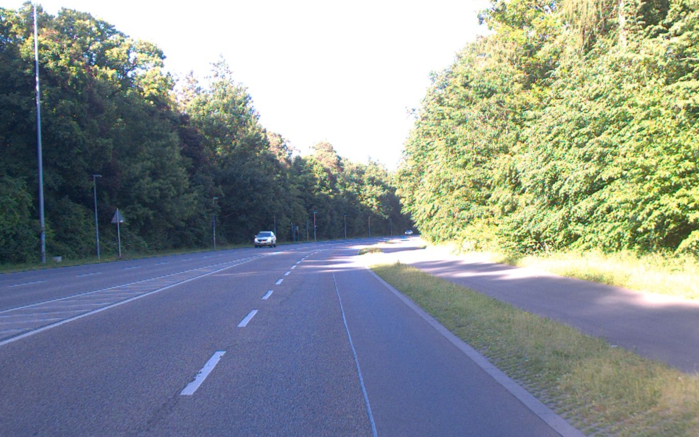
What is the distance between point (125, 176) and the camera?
66.2 meters

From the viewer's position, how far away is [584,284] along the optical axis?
75.1 feet

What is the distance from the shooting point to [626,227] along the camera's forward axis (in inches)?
1041

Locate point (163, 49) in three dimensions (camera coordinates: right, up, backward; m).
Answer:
(-15.71, 13.62, -71.94)

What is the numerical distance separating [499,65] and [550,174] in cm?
2452

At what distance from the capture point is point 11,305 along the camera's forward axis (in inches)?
752

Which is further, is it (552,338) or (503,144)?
(503,144)

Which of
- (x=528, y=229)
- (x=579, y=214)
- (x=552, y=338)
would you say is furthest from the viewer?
(x=528, y=229)

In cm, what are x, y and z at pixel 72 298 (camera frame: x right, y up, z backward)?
(-684, -188, -2091)

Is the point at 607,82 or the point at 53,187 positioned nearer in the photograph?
the point at 607,82

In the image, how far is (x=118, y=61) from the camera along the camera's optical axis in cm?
6881

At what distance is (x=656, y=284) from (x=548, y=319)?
6998mm

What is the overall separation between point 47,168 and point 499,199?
88.4 feet

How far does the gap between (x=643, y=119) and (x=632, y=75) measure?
3.64m

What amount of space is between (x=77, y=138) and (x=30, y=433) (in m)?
47.3

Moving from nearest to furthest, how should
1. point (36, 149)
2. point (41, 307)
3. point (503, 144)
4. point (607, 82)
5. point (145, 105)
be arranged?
point (41, 307) → point (607, 82) → point (503, 144) → point (36, 149) → point (145, 105)

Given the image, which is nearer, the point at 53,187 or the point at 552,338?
the point at 552,338

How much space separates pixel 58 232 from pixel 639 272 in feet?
131

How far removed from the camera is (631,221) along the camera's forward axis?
26.0 metres

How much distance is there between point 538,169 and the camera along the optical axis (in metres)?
30.6

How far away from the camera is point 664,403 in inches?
301

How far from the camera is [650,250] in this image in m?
25.3

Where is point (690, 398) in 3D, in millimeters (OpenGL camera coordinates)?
(3102, -1560, -7791)
